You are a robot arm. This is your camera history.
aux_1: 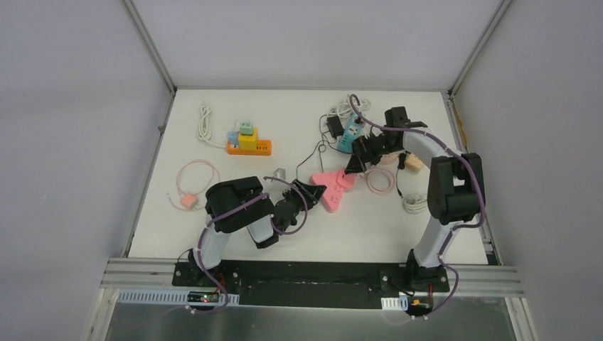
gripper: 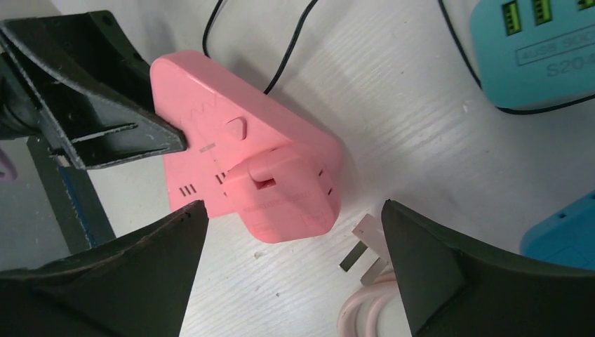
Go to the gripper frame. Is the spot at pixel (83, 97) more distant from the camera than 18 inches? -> no
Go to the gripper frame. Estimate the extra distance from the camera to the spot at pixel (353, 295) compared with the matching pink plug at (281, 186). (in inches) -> 1.1
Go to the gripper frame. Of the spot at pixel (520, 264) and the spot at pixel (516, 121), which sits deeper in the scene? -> spot at pixel (516, 121)
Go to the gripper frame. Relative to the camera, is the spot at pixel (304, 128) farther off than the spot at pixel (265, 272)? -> no
